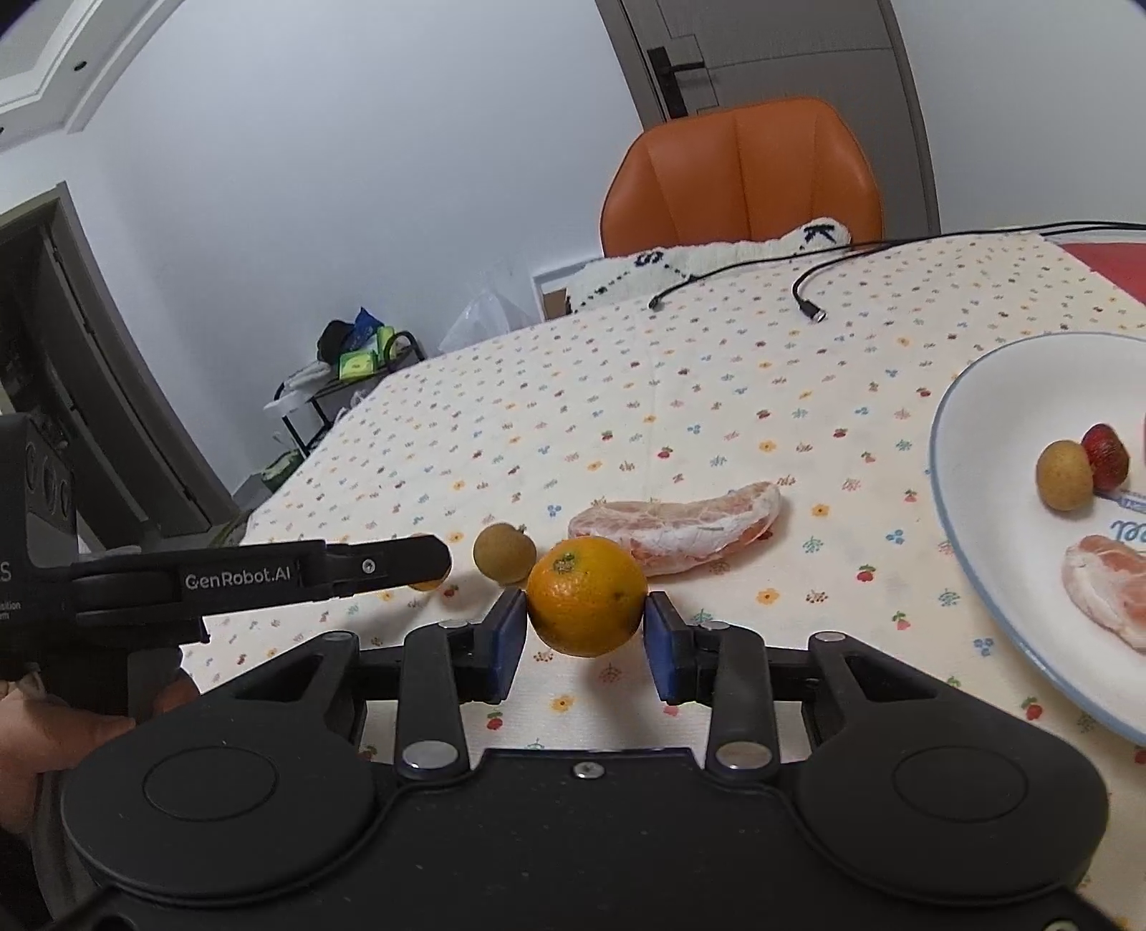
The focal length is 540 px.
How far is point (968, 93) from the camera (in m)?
0.82
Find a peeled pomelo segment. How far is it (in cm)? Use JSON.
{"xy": [674, 531], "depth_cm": 19.2}
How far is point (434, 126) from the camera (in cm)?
139.3
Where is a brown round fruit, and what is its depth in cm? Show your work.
Position in the image: (503, 552)
Edges: (490, 579), (517, 529)
Size in pixels = sqrt((517 - 490)^2 + (579 - 529)^2) = 57 px
Real size: about 2.4 cm
Distance = focal length * real size / size in pixels = 540 * 2.4 / 57 = 22.7 cm
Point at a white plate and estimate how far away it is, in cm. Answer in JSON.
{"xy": [989, 502], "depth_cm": 14.8}
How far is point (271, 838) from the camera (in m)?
0.04
